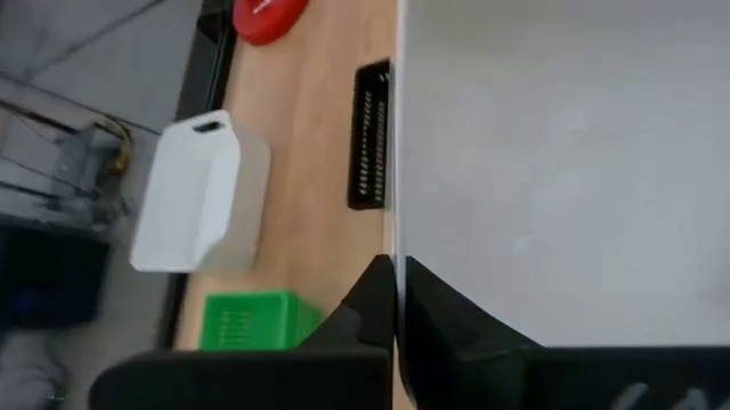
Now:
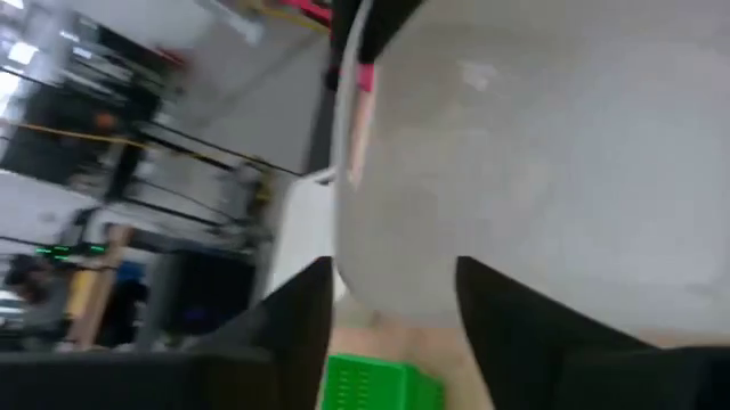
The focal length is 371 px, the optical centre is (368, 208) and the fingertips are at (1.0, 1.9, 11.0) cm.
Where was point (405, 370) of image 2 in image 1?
[286, 298]
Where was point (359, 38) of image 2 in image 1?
out of view
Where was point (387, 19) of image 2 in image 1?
out of view
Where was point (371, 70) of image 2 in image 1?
out of view
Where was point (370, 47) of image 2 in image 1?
out of view
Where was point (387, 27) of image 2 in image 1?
out of view
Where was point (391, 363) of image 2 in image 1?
[272, 294]
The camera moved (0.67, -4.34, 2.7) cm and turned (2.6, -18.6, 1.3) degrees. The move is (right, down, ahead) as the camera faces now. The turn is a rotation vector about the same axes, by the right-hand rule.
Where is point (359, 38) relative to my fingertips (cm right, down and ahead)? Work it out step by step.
In image 1: out of view, so can't triangulate
Depth by eye ≈ 12.0 cm
Right of the camera = (x - centre x) * depth / focal length = (359 - 368) * 12.0 / 371 = -0.3 cm
Down from the camera = (y - centre y) * depth / focal length = (38 - 208) * 12.0 / 371 = -5.5 cm
Offset = (right, down, depth) - fingertips = (-0.3, -5.5, 12.0) - (1.0, 1.9, 11.0) = (-1.3, -7.4, 1.0) cm
Between the fingers? no
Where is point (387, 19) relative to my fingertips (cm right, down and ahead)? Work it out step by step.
In image 1: out of view, so can't triangulate
Depth by eye ≈ 11.7 cm
Right of the camera = (x - centre x) * depth / focal length = (387 - 368) * 11.7 / 371 = 0.6 cm
Down from the camera = (y - centre y) * depth / focal length = (19 - 208) * 11.7 / 371 = -6.0 cm
Offset = (right, down, depth) - fingertips = (0.6, -6.0, 11.7) - (1.0, 1.9, 11.0) = (-0.4, -7.9, 0.7) cm
Between the fingers? no
